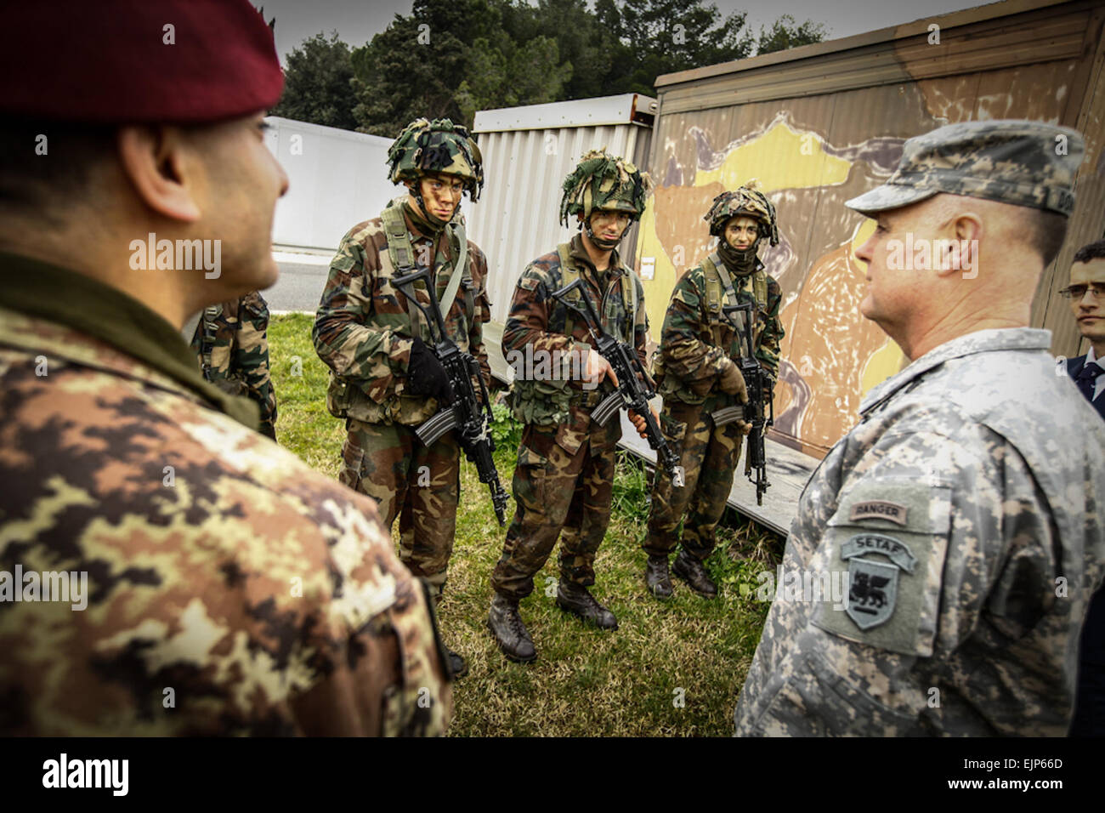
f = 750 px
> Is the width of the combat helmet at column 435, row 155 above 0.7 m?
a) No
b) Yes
a
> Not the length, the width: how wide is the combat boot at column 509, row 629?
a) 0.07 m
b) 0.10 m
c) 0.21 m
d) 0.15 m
b
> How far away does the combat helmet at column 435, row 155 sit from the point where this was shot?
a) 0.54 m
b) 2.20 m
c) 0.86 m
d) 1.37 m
b
